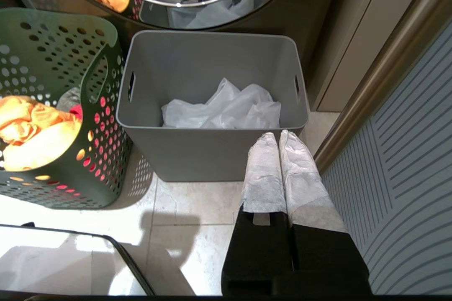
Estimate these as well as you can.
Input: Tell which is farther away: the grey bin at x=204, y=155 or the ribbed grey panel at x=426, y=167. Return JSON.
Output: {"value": "grey bin"}
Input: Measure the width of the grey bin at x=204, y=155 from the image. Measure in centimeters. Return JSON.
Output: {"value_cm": 36.6}
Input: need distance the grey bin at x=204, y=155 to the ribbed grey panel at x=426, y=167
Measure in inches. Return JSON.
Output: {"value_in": 16.7}
